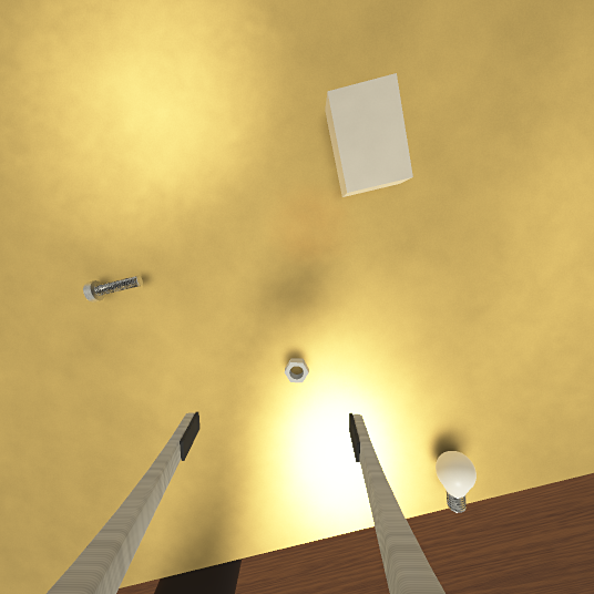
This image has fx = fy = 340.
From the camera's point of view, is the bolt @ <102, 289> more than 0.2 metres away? yes
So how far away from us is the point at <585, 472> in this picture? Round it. about 0.27 metres
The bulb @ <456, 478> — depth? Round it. about 0.25 metres
